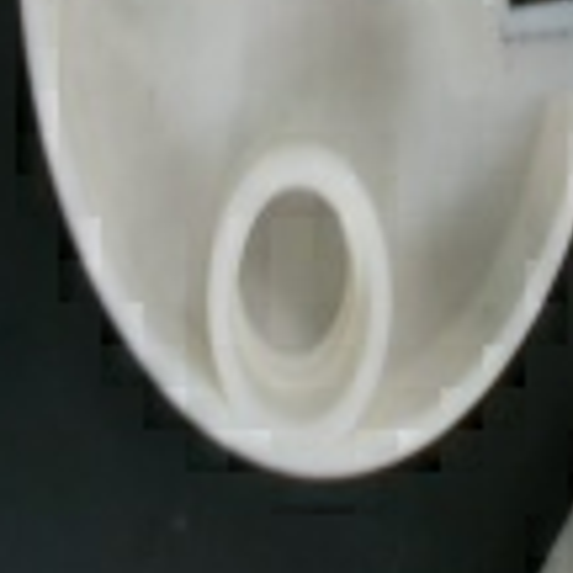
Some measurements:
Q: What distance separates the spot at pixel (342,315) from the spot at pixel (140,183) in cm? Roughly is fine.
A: It comes to 4 centimeters.
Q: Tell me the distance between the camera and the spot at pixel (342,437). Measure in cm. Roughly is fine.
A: Roughly 15 centimeters.
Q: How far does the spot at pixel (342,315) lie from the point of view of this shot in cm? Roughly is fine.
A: About 17 centimeters from the camera.
